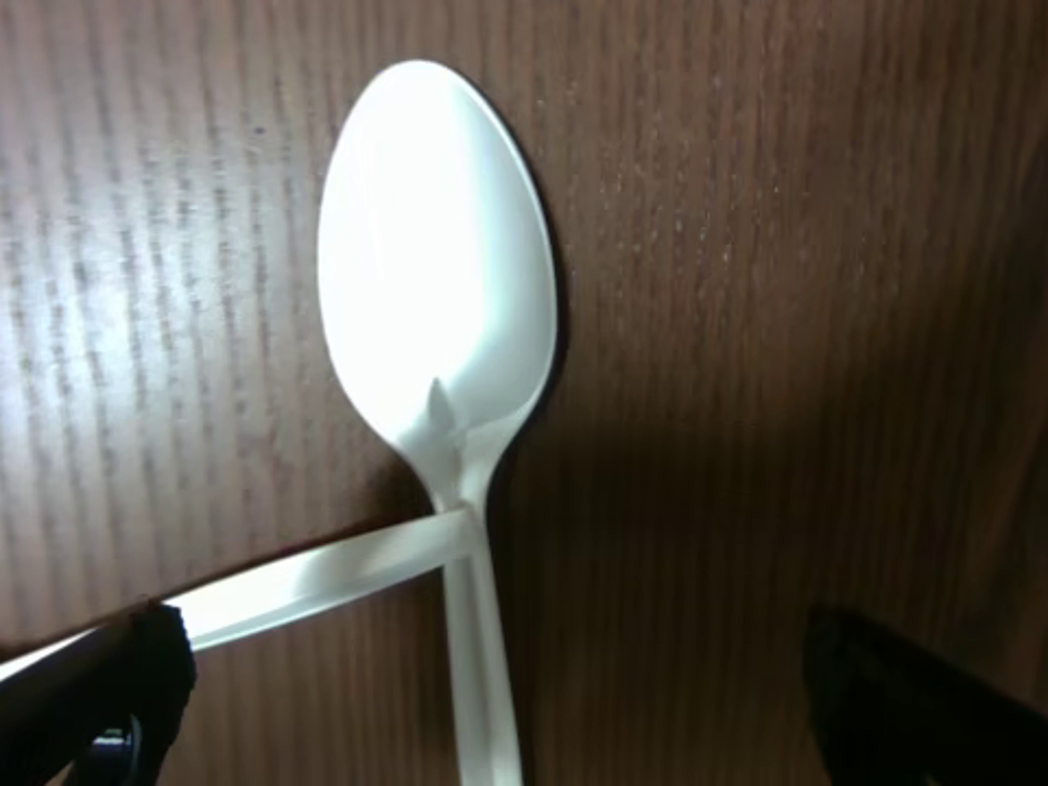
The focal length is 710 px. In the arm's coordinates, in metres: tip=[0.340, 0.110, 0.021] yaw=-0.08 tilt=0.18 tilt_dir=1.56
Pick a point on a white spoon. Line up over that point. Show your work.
White spoon: pixel (435, 280)
Spot straight below the gripper: (484, 532)
Error right in the image ~ -0.009 m
Error up in the image ~ 0.044 m
Image right, in the arm's axes = (cos(yaw), sin(yaw)) = (cos(-0.08), sin(-0.08)) = (0.997, -0.080)
Image up, in the arm's axes = (-sin(yaw), cos(yaw)) = (0.080, 0.997)
Move = error right * image right + error up * image up = -0.009 * (0.997, -0.080) + 0.044 * (0.080, 0.997) = (-0.005, 0.045) m
Goal = tip + move = (0.340, 0.110) + (-0.005, 0.045) = (0.335, 0.155) m
Distance to move = sqrt((-0.005)**2 + 0.045**2) = 0.045 m
Already lined up (within 0.02 m)? 0.045 >= 0.02, so no
